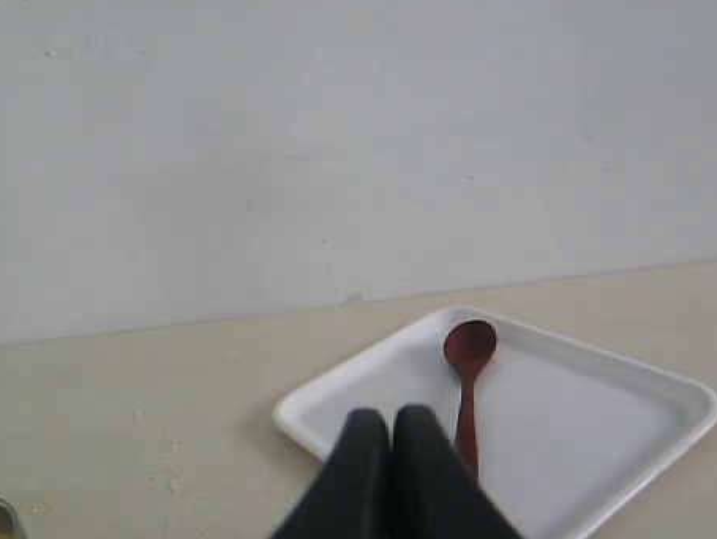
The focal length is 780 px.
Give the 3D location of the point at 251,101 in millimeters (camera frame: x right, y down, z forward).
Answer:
(-90, -143, 666)

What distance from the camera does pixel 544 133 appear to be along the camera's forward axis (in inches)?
24.68

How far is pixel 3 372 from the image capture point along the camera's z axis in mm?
780

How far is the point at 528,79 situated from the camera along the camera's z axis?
0.610 m

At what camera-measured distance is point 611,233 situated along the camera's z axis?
0.653m

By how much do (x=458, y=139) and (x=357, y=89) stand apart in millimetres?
94

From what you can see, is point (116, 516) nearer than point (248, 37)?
Yes

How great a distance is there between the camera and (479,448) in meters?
0.490

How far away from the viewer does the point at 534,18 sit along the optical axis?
0.588 m

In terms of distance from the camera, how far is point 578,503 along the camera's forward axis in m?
0.424

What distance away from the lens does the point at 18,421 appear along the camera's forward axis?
67.8 cm

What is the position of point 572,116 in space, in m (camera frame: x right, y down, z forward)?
(0.171, -0.123, 0.615)

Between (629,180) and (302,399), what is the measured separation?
1.039ft

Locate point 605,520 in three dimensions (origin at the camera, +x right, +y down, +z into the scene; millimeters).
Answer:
(130, 132, 408)

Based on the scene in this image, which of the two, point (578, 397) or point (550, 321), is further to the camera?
point (550, 321)

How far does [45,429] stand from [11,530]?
225 millimetres

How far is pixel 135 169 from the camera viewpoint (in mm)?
718

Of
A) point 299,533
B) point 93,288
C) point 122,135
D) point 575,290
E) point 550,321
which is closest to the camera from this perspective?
point 299,533

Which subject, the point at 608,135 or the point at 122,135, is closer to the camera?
the point at 608,135

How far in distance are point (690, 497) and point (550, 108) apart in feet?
1.065

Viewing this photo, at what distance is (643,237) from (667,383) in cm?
19.0

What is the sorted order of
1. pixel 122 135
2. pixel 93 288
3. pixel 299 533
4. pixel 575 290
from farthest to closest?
pixel 93 288 → pixel 122 135 → pixel 575 290 → pixel 299 533

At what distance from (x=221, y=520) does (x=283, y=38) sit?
373 mm
